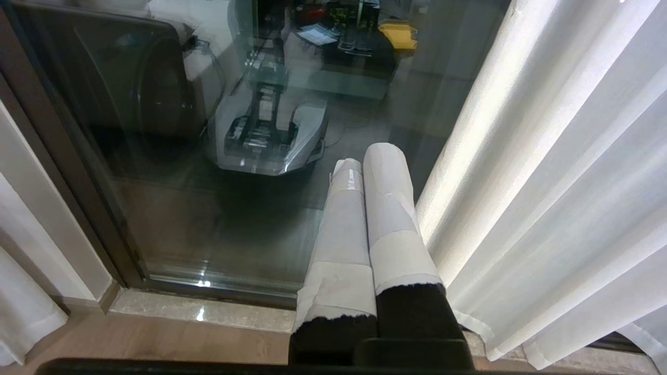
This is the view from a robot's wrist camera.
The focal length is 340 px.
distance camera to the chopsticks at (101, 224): not in frame
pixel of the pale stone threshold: (208, 311)
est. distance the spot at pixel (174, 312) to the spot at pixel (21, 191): 51.2 cm
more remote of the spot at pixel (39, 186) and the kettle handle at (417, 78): not in the image
